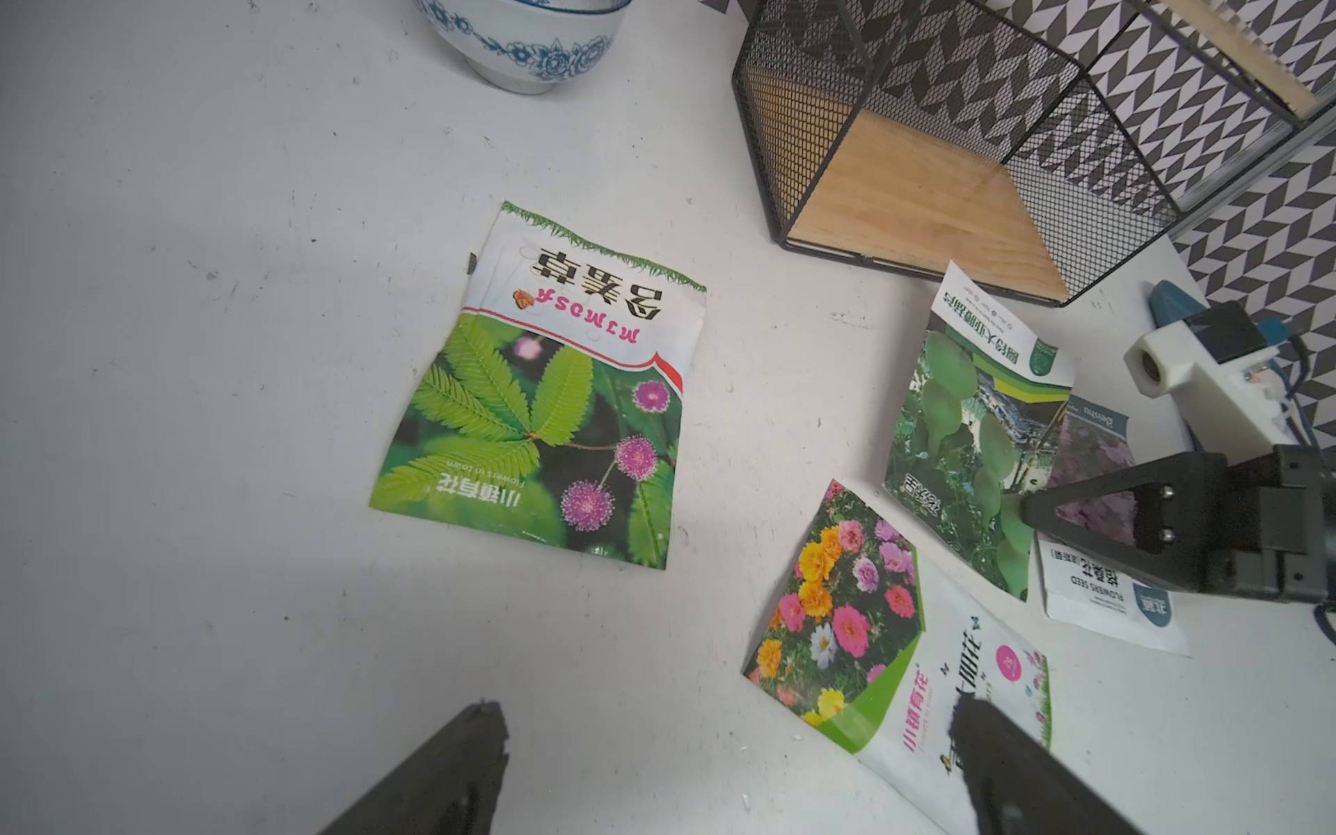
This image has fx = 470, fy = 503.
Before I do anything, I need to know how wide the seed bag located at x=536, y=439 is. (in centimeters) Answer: To fit around the seed bag located at x=536, y=439, the fingers should spread 10.5 cm.
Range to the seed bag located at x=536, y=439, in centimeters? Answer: The range from the camera to the seed bag located at x=536, y=439 is 19.1 cm.
